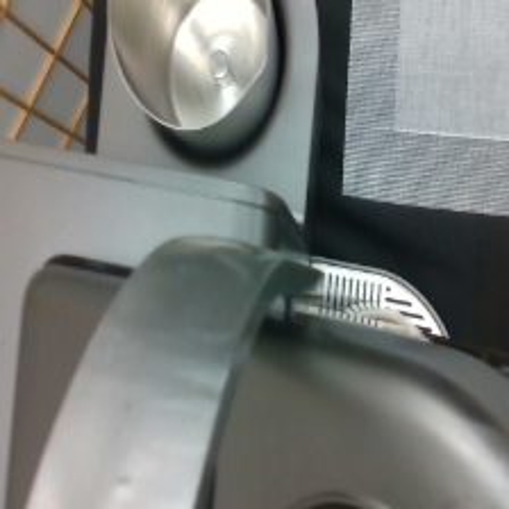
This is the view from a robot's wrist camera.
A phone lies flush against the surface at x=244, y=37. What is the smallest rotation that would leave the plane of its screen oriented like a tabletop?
~19 deg
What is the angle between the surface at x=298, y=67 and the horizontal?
~2 deg
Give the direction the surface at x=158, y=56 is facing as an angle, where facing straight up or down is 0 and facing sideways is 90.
~71 deg
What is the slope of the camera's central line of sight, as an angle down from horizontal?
~82 deg
